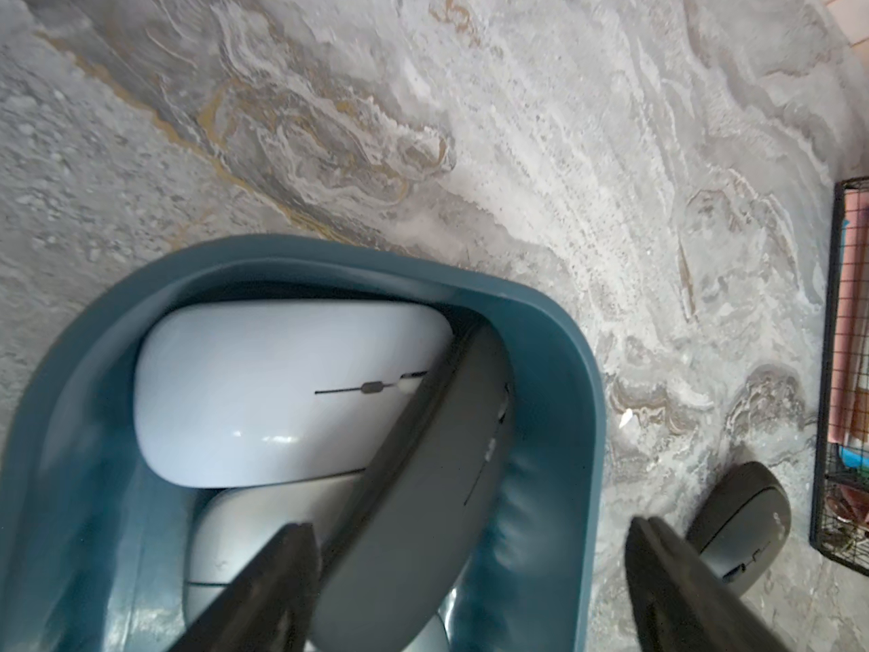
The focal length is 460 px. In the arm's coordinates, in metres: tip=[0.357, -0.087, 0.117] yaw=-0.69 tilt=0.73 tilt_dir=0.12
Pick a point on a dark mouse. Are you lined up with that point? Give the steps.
Dark mouse: pixel (430, 479)
Going straight down, the gripper lands at: (381, 457)
Offset right in the image: about 0.015 m
Offset up in the image: about -0.007 m
Image right, in the arm's axes = (cos(yaw), sin(yaw)) = (cos(-0.69), sin(-0.69)) = (0.771, -0.637)
Image up, in the arm's axes = (-sin(yaw), cos(yaw)) = (0.637, 0.771)
Move = offset right * image right + offset up * image up = 0.015 * (0.771, -0.637) + (-0.007) * (0.637, 0.771) = (0.007, -0.015) m
New position = tip + move = (0.357, -0.087) + (0.007, -0.015) = (0.364, -0.102) m
Length of the move = sqrt(0.007^2 + (-0.015)^2) = 0.017 m
Lined up (within 0.02 m)? 0.017 < 0.02, so yes
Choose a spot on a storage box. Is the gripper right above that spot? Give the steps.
Storage box: pixel (566, 398)
Going straight down, the gripper lands at: (381, 457)
Offset right in the image: about 0.074 m
Offset up in the image: about 0.009 m
Image right, in the arm's axes = (cos(yaw), sin(yaw)) = (cos(-0.69), sin(-0.69)) = (0.771, -0.637)
Image up, in the arm's axes = (-sin(yaw), cos(yaw)) = (0.637, 0.771)
Move = offset right * image right + offset up * image up = 0.074 * (0.771, -0.637) + 0.009 * (0.637, 0.771) = (0.063, -0.040) m
New position = tip + move = (0.357, -0.087) + (0.063, -0.040) = (0.420, -0.127) m
Length of the move = sqrt(0.063^2 + (-0.040)^2) = 0.075 m
Lined up (within 0.02 m)? 0.075 >= 0.02, so no
